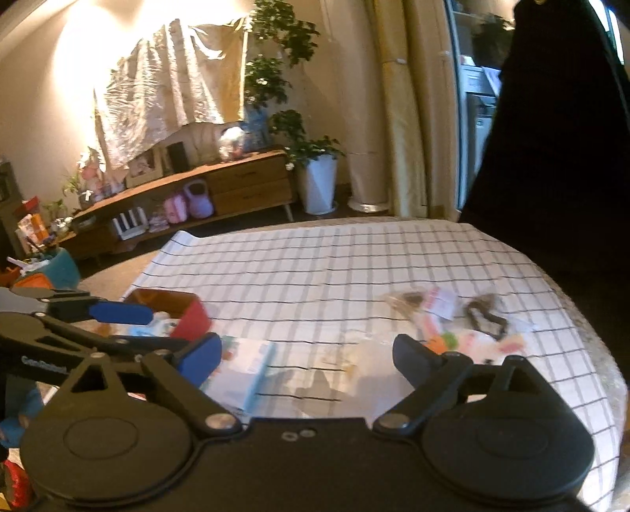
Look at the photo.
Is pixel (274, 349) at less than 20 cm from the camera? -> no
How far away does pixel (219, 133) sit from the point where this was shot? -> Close to 1.826 m.
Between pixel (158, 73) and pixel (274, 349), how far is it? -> It comes to 1.975 m.
